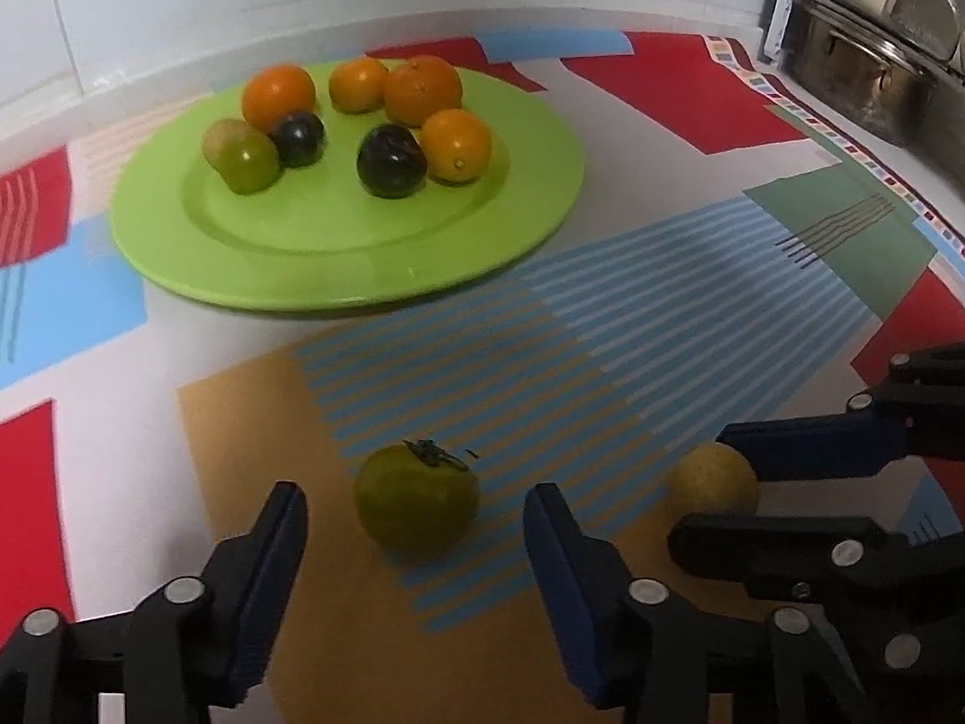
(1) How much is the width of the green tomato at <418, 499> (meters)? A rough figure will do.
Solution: Somewhere near 0.03 meters.
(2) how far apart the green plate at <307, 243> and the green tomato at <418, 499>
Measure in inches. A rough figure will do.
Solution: It comes to 5 inches.
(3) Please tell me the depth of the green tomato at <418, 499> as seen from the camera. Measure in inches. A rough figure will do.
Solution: About 4 inches.
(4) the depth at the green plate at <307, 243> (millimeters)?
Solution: About 191 millimeters from the camera.
